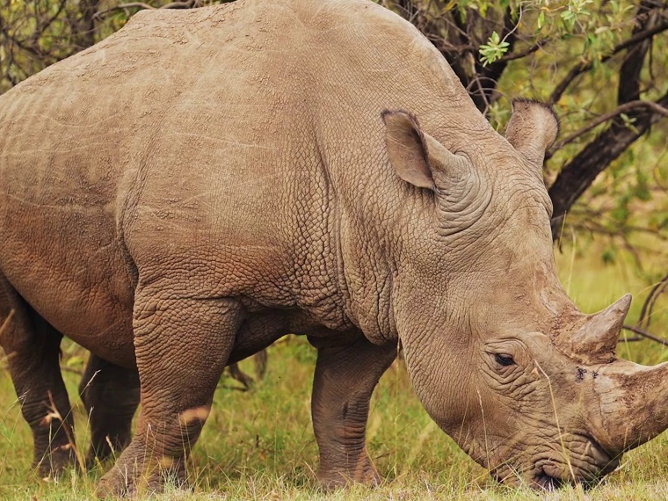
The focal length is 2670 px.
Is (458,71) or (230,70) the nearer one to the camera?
(230,70)

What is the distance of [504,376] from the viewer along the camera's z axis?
10044 mm

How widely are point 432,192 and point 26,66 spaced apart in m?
6.39

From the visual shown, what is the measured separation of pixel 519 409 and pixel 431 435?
3.12 m

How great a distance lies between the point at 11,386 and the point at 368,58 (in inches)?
311

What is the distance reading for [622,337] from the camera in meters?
16.6

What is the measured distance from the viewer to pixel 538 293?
9973mm

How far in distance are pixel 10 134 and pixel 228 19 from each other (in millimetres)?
1448

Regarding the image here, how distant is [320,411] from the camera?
1217 centimetres

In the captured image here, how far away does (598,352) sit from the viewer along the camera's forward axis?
9621 mm

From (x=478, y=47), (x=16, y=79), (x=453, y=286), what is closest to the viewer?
(x=453, y=286)

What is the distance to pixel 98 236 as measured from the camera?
11724mm

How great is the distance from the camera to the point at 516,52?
603 inches

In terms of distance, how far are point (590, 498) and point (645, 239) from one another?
18137 mm

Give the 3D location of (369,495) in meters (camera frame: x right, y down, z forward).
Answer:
(0.14, 0.99, 10.81)

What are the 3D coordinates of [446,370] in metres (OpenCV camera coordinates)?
(0.44, 0.47, 10.37)

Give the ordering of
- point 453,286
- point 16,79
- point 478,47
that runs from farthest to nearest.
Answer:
point 16,79 → point 478,47 → point 453,286

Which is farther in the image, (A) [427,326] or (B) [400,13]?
(B) [400,13]

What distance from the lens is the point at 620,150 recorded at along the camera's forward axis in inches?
620

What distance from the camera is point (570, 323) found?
9.80 m

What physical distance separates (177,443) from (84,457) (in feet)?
10.4

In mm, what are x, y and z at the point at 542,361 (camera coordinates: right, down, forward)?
(766, 408, 9786)

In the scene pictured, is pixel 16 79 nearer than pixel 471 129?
No
